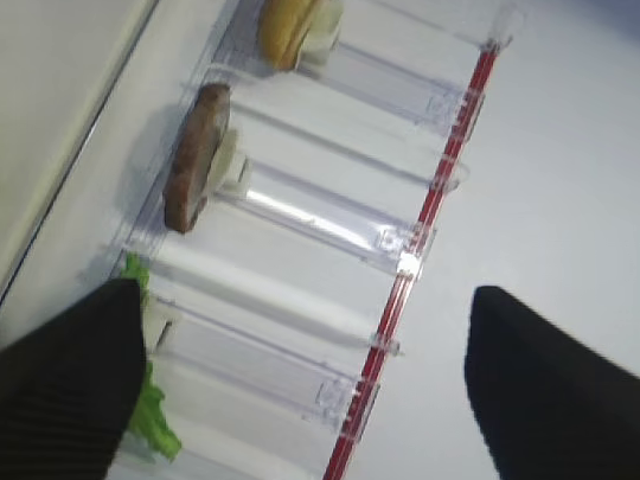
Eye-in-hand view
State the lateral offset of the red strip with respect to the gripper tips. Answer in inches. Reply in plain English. 1.1 inches to the right to line up with the red strip.
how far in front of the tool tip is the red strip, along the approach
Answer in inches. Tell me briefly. 7.2 inches.
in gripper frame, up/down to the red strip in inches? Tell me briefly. Target offset 8.0 inches down.
